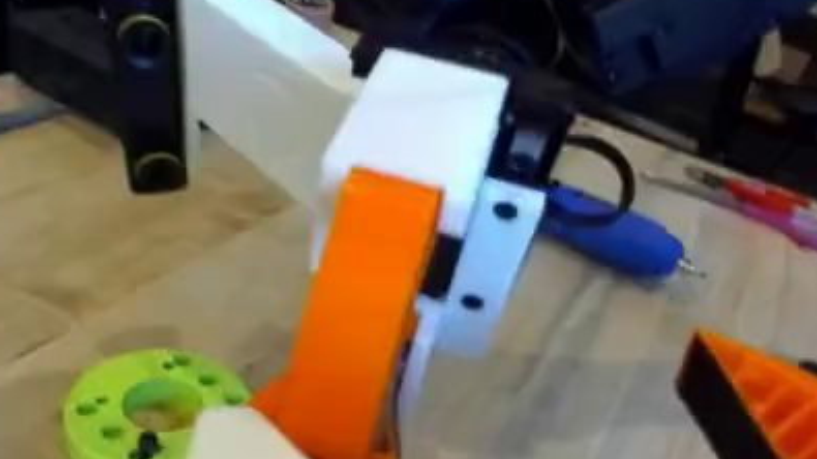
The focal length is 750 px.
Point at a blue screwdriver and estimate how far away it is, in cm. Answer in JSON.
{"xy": [627, 245], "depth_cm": 59.0}
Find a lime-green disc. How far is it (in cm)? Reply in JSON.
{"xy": [145, 391], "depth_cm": 37.4}
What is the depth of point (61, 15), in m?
0.658
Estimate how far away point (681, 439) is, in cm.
45.4
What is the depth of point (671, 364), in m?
0.518
